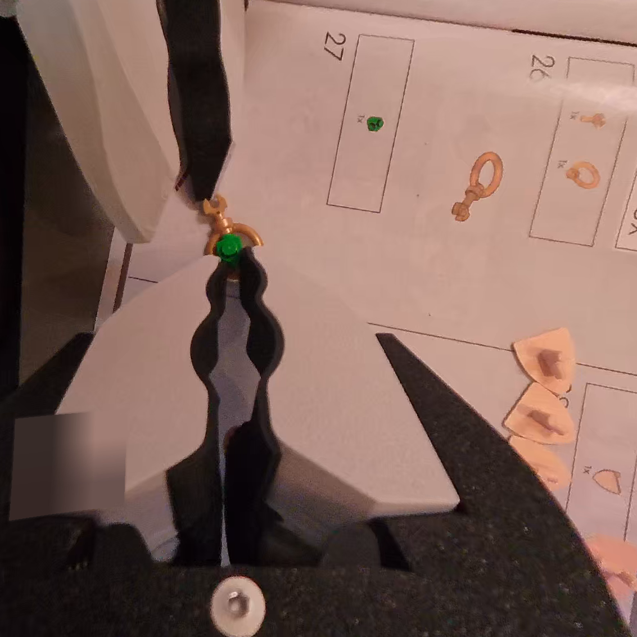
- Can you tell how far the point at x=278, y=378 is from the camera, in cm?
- Depth: 8.4 cm.
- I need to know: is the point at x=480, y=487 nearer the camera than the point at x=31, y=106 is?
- Yes
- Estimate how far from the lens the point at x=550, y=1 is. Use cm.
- Its depth is about 15.4 cm.
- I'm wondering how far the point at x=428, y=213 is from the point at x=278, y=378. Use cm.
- ~9.1 cm
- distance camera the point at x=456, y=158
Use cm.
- Its depth is about 15.2 cm.
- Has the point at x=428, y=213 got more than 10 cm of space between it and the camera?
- Yes
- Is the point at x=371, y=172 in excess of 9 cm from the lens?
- Yes
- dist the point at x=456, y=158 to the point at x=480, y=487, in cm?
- I get 11.1 cm.
